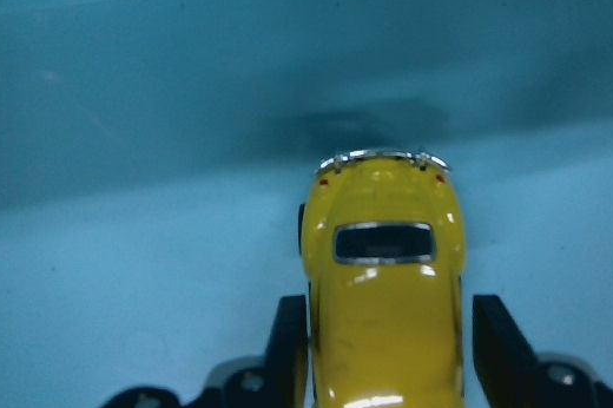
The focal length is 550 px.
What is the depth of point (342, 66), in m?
0.166
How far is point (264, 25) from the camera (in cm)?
16.4
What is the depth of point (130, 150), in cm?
16.7
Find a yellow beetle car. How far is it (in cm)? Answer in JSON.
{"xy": [382, 228], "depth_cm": 13.9}
